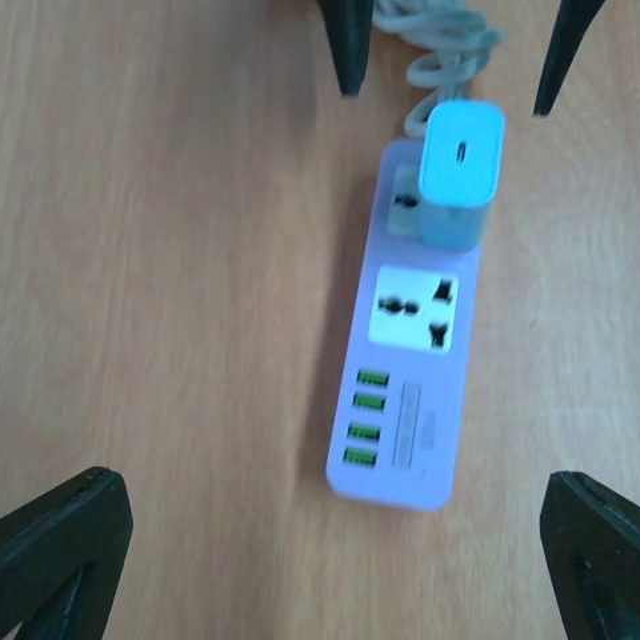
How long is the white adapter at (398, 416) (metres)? 0.152 m
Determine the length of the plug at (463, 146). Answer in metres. 0.056 m
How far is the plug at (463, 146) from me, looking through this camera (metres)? 0.189 m
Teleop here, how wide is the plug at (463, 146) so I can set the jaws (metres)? 0.027 m
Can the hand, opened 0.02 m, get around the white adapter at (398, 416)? no
